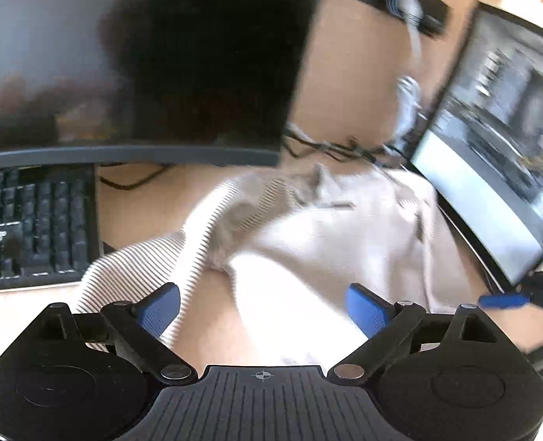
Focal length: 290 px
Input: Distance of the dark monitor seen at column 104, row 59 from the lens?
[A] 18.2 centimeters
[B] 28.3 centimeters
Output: [A]
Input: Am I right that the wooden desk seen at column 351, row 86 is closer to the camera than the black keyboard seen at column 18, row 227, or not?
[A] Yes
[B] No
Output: [B]
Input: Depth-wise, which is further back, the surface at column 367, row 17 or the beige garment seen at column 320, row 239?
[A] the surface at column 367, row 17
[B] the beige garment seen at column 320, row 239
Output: [A]
